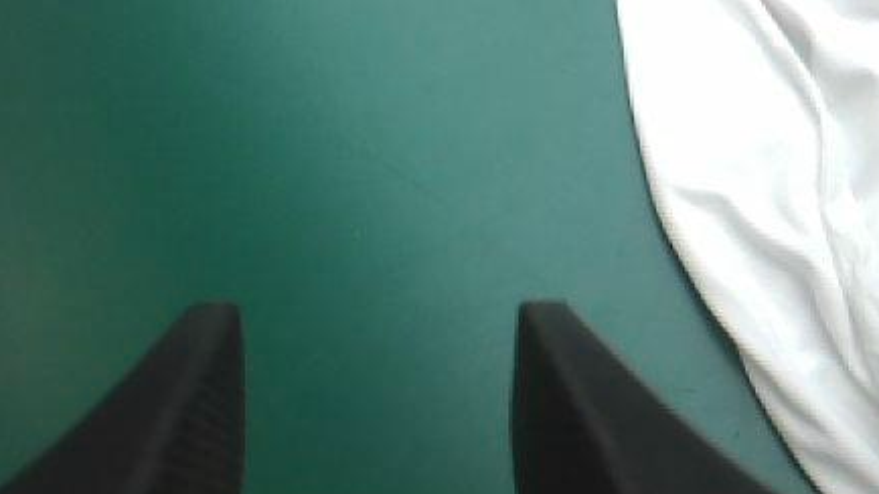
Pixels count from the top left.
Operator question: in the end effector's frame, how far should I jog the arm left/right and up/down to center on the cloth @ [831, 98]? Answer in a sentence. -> You'd move 20.3 cm right and 8.1 cm down.
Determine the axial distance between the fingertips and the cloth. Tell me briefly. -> Close to 31.6 cm.
